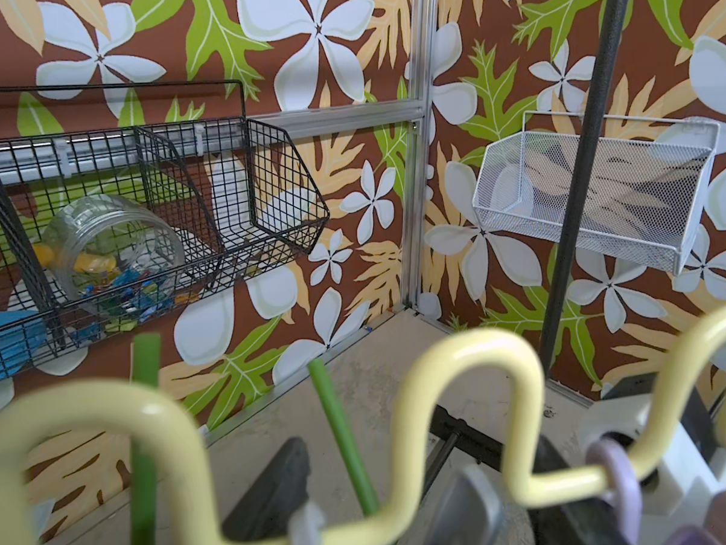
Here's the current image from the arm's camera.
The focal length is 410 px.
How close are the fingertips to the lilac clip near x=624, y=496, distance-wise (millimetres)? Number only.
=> 43
